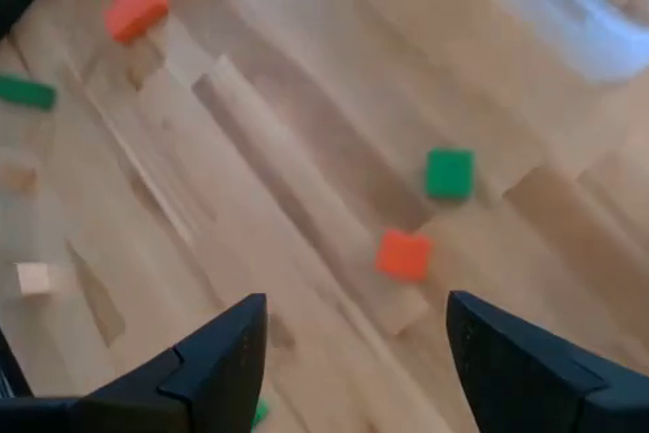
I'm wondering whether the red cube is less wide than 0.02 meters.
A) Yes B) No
B) No
